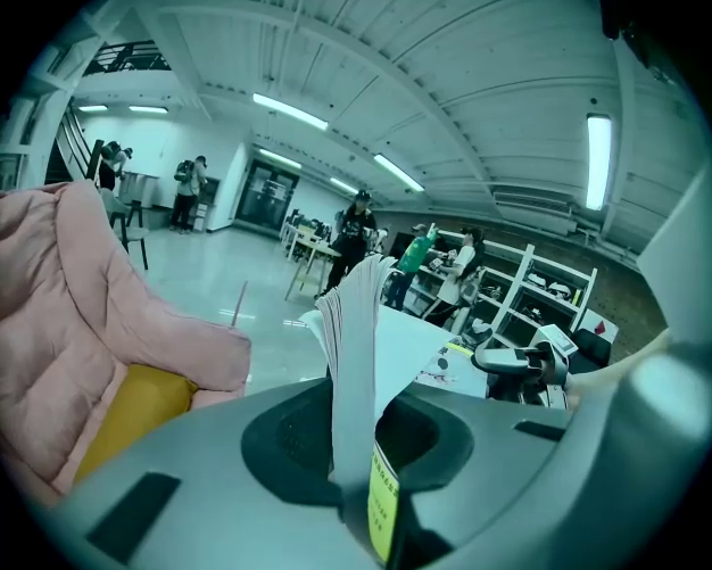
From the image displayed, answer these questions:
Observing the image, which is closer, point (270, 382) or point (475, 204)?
point (270, 382)

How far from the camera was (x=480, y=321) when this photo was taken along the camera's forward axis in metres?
2.074

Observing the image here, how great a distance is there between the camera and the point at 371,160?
3302 mm

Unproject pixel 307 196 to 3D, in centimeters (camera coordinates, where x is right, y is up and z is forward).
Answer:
(-139.7, 259.8, 459.4)

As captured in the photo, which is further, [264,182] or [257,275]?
[264,182]

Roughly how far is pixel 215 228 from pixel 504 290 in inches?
244.66

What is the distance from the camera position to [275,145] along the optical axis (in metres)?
3.686

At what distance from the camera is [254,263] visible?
8.844 ft

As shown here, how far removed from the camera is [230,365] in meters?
0.328

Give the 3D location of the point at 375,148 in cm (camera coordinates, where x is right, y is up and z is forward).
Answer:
(40.7, 276.0, 294.0)

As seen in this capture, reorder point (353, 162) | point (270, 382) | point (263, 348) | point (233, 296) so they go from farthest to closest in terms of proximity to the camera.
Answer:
point (353, 162) > point (233, 296) > point (263, 348) > point (270, 382)

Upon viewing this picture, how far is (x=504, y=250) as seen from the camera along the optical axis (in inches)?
90.73

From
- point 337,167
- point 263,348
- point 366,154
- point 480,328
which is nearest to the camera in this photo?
point 263,348

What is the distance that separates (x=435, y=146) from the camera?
2207 millimetres

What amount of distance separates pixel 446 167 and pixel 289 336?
366.8 centimetres

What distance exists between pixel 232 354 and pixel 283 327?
3.997ft

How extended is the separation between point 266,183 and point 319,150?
70.49 inches

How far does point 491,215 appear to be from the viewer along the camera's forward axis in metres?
2.881

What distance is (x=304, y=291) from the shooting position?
8.011 feet

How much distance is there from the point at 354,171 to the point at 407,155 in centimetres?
200.3

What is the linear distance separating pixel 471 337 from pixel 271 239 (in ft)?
17.358

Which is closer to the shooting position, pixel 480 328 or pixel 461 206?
pixel 480 328

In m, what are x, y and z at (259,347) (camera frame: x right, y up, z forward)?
(-0.710, -0.460, 1.121)
